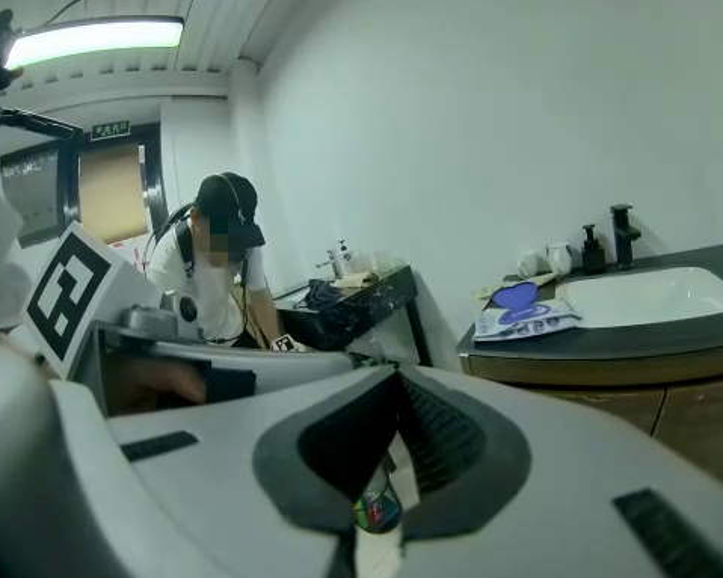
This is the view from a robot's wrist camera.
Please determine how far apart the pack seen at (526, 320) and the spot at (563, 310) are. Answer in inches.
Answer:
3.1 inches
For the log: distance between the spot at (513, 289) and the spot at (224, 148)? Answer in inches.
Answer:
87.3 inches
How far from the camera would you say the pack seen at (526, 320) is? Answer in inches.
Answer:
14.6 inches
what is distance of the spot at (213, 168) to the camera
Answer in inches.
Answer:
61.5 inches
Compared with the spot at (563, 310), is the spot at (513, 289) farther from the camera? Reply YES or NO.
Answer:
YES
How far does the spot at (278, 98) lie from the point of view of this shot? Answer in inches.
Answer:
51.1 inches
